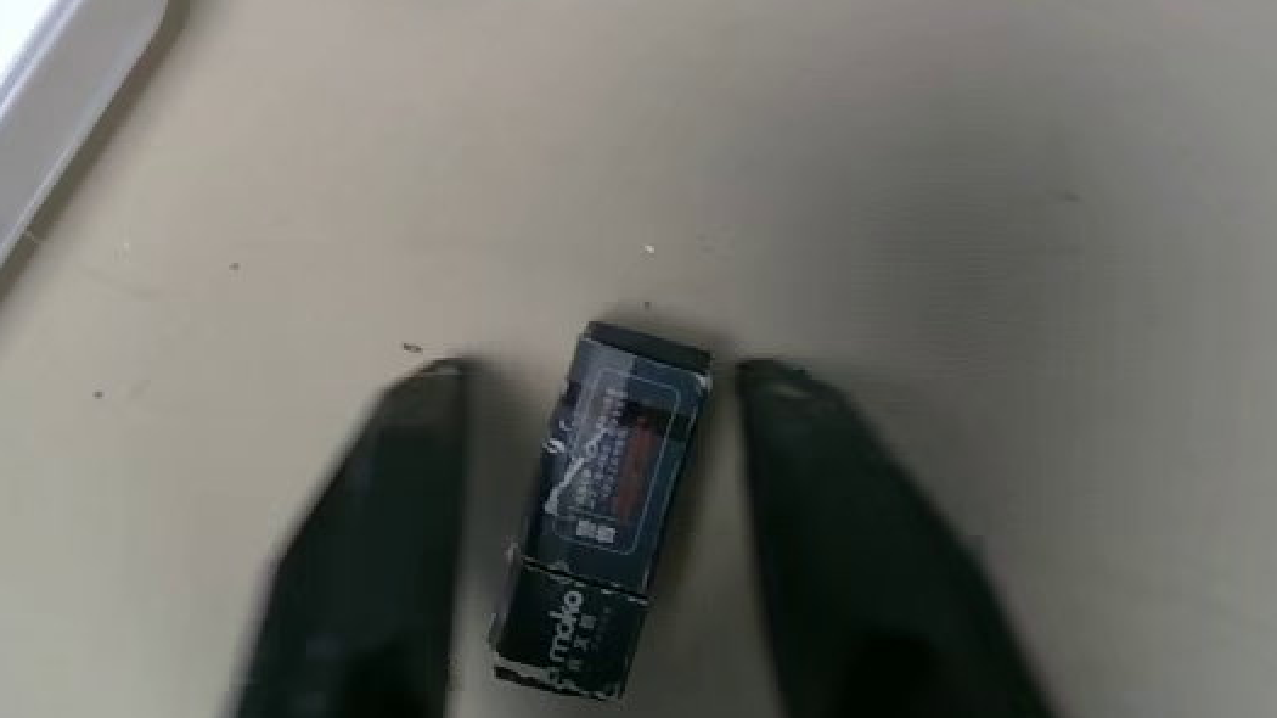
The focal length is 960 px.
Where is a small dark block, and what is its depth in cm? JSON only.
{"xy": [606, 509], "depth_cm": 11.0}
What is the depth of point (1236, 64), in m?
0.117
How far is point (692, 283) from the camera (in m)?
0.120
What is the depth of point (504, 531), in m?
0.122
